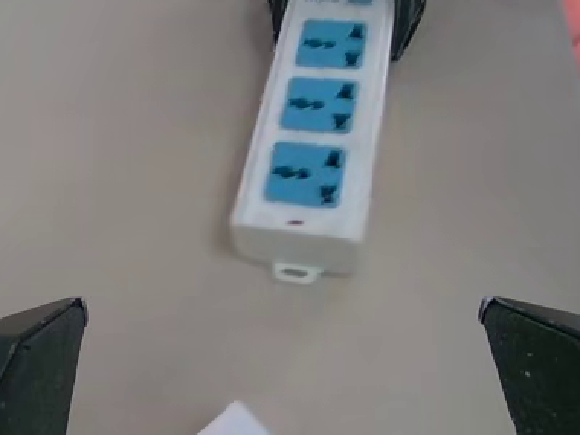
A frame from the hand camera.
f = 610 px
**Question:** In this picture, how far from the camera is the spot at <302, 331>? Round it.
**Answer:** Roughly 11 inches.

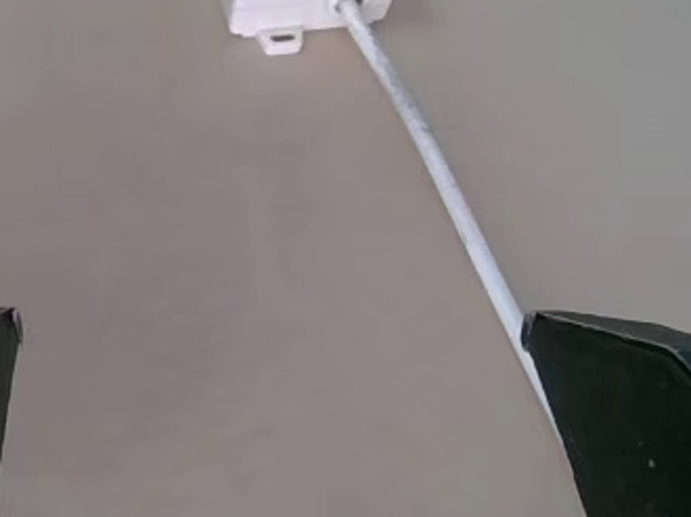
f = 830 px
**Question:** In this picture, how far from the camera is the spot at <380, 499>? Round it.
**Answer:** Roughly 10 inches.

